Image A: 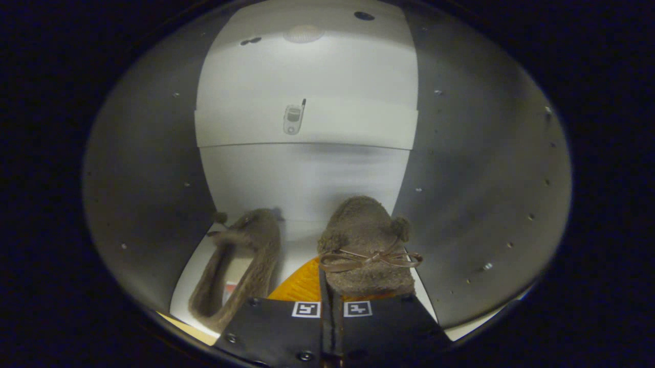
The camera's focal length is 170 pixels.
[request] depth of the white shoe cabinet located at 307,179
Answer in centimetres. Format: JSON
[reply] {"result_cm": 25.2}
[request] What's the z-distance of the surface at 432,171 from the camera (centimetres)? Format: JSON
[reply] {"result_cm": 17.1}
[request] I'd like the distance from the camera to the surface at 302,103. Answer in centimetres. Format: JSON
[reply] {"result_cm": 19.3}
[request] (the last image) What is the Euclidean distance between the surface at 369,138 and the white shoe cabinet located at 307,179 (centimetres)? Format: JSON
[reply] {"result_cm": 11.3}
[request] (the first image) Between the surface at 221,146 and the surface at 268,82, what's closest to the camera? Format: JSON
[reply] {"result": "surface at 268,82"}
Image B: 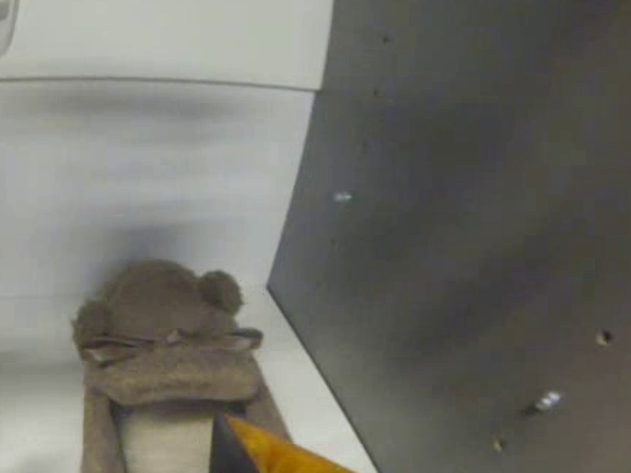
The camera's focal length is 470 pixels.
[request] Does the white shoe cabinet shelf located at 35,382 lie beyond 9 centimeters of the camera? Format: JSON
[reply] {"result": true}
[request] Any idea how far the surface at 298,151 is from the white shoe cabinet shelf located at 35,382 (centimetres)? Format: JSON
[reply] {"result_cm": 20.4}
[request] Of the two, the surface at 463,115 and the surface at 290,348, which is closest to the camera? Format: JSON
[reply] {"result": "surface at 463,115"}
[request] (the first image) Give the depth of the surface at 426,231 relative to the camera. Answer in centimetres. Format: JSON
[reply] {"result_cm": 17.7}
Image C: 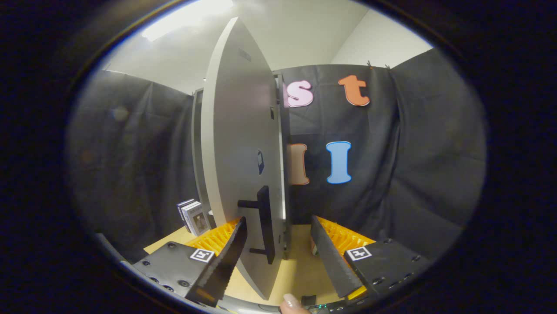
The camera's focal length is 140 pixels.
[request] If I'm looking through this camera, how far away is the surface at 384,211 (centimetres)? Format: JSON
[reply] {"result_cm": 69.5}
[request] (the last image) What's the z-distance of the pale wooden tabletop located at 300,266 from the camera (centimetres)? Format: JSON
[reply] {"result_cm": 51.7}
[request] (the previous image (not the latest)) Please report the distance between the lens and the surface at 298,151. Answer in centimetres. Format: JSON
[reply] {"result_cm": 27.6}
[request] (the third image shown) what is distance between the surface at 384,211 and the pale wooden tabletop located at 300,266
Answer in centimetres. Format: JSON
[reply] {"result_cm": 63.3}
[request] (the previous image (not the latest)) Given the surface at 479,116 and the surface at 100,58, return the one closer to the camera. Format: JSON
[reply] {"result": "surface at 479,116"}
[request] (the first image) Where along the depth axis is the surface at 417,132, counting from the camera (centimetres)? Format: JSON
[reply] {"result_cm": 19.7}
